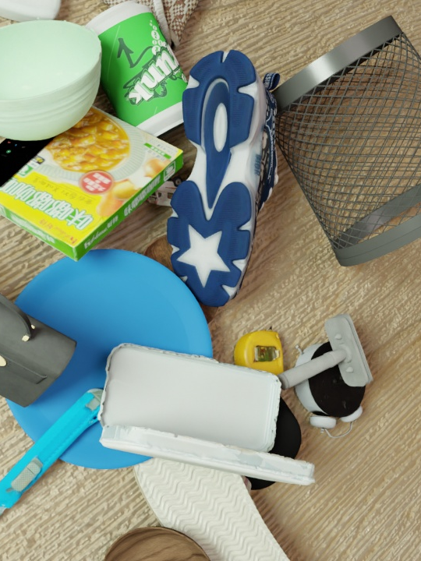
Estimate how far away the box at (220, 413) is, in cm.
70.2
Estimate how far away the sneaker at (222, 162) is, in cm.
79.1
